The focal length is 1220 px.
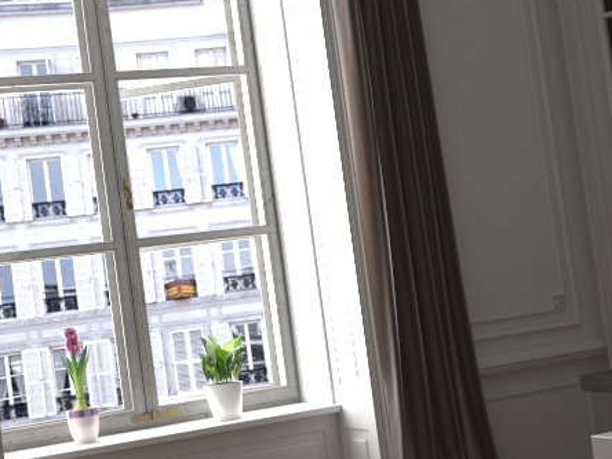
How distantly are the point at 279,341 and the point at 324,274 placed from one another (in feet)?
1.77

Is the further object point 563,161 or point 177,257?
point 177,257

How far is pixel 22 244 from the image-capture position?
26.0 ft

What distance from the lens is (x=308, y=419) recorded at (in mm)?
5148

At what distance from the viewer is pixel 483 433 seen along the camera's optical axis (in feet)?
16.2

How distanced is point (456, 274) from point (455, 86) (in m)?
0.83

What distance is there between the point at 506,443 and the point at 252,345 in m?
3.43

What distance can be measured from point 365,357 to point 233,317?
11.4 ft

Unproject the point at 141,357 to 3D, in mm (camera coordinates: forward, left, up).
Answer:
(5193, 706, -550)

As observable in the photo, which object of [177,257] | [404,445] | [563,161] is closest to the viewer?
[404,445]

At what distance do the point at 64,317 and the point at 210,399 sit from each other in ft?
10.2

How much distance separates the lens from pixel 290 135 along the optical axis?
5.33 metres

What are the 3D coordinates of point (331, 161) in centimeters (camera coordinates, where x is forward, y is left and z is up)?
(502, -10, 28)

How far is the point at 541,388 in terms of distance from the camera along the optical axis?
521 centimetres

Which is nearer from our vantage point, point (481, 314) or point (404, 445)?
point (404, 445)

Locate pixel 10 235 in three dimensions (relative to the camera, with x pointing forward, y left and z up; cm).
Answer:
(789, 193, -4)

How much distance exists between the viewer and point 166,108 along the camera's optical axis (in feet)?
27.3

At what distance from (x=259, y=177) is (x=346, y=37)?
35.4 inches

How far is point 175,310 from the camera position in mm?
8215

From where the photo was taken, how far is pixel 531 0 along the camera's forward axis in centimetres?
540

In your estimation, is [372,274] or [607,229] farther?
[607,229]

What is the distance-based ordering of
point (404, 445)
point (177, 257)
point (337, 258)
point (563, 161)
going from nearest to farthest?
1. point (404, 445)
2. point (337, 258)
3. point (563, 161)
4. point (177, 257)

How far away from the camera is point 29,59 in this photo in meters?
8.05
